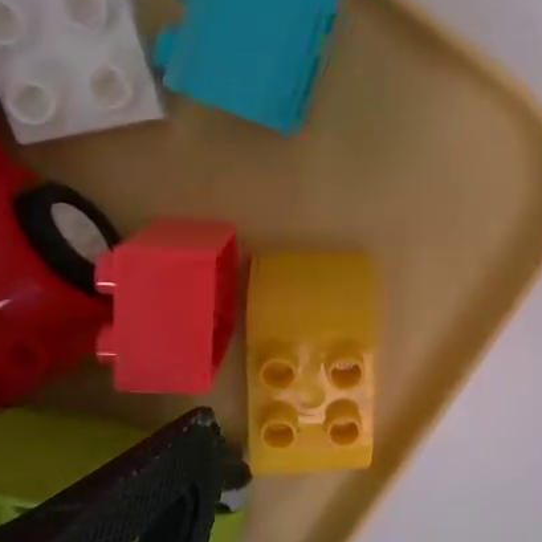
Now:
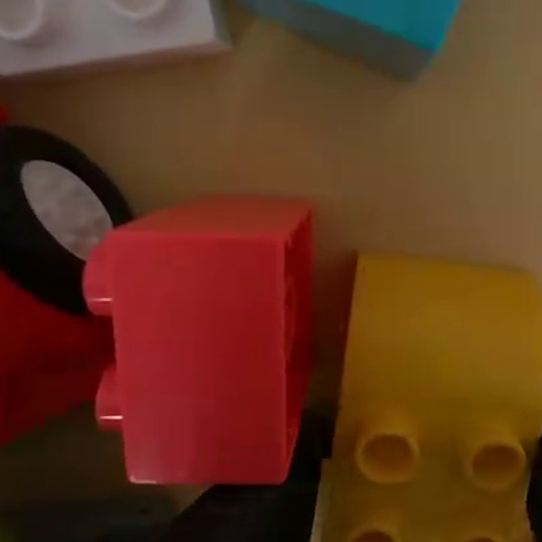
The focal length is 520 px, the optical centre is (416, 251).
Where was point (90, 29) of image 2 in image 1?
[82, 116]
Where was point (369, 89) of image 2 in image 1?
[264, 141]
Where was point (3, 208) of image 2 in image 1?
[43, 231]
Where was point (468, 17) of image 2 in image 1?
[326, 95]
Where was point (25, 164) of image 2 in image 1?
[52, 205]
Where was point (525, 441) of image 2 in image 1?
[364, 361]
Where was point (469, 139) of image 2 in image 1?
[332, 171]
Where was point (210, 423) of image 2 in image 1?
[173, 346]
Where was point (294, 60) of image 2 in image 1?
[214, 124]
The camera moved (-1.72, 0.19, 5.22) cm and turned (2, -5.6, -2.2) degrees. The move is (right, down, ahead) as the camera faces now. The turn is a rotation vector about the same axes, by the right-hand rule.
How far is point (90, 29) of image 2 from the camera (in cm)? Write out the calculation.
Match in image 1: (82, 116)
Lens distortion: too large to triangulate
Depth ≈ 7.2 cm
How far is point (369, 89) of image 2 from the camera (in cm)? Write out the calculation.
Match in image 1: (264, 141)
Lens distortion: small
Corrected for the turn = (264, 141) rotated by (-2, 5.6, 2.2) degrees = (322, 158)
Disparity in y = 158 − 89 = 69 px
Pixels from centre = 158 − 251 = -93 px
Depth = (focal length × move down − pixels from centre × move ahead) / disparity = (520 × 0.19 − (-93) × 5.22) / 69 = (98.8 − (-485.46)) / 69 = 584.26 / 69 = 8.5 cm
